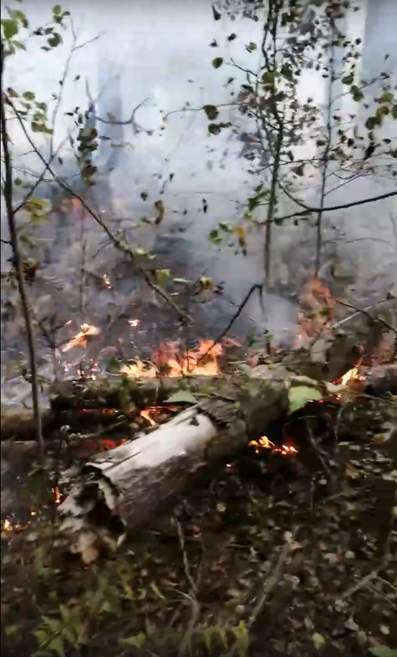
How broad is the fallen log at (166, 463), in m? 0.26 metres.
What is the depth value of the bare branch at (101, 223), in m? 3.23 metres.
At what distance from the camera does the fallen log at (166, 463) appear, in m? 3.20 metres.
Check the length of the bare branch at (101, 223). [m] 1.10 metres.
